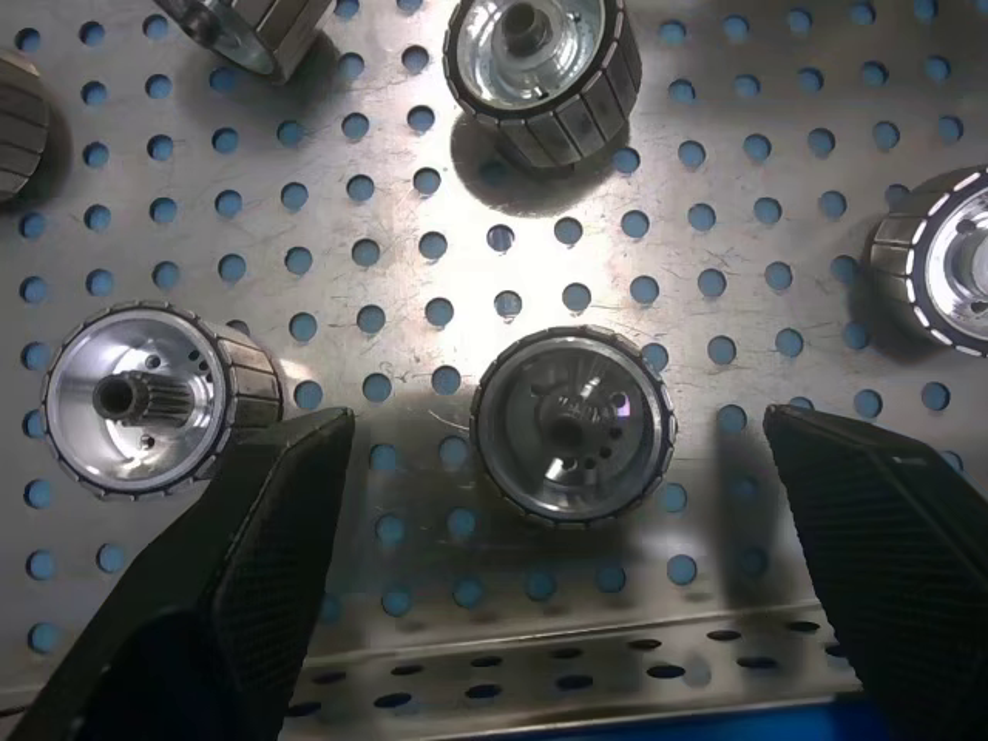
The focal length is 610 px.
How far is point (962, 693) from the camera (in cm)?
6.1
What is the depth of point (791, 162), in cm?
12.4
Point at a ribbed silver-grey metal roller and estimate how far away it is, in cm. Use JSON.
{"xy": [25, 115], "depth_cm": 13.1}
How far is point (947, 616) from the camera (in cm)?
6.2
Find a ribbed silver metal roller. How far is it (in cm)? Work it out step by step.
Position in the image: (544, 70)
Endpoints: (448, 84), (639, 84)
Apparent size = 639 - 448 = 191 px
True size: about 3.7 cm
Depth = focal length * true size / apparent size = 610 * 3.7 / 191 = 11.8 cm
